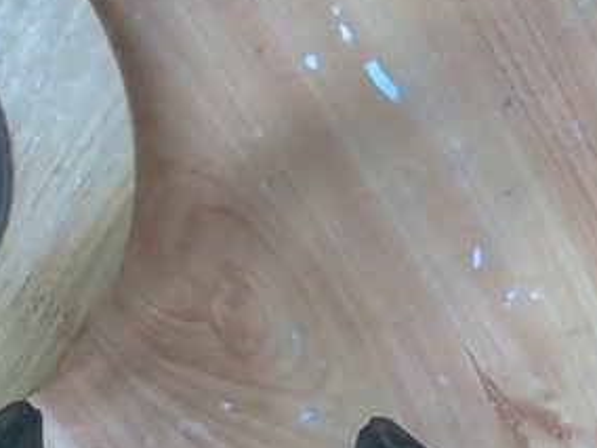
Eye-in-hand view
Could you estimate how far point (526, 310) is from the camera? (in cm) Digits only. 18.0
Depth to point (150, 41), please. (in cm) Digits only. 16.1
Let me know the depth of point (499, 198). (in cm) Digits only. 17.5
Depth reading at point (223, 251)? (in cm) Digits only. 17.0
